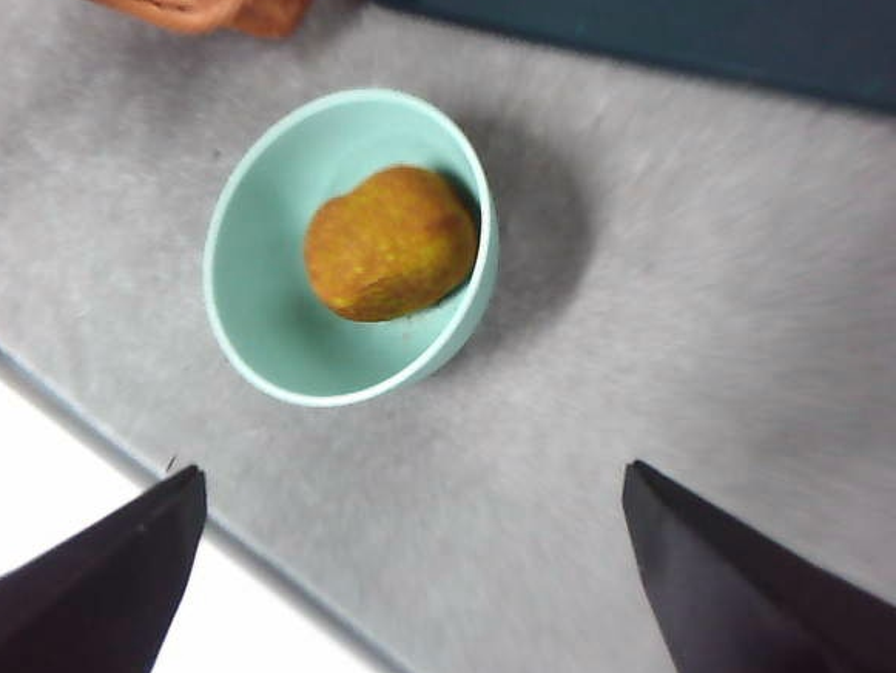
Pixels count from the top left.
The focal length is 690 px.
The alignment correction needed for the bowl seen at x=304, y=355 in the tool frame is 4.5 cm left and 4.3 cm down.
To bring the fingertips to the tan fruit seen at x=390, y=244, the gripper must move 0.9 cm left, 0.5 cm up and 14.4 cm forward.
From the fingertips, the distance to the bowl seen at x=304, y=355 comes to 16.4 cm.
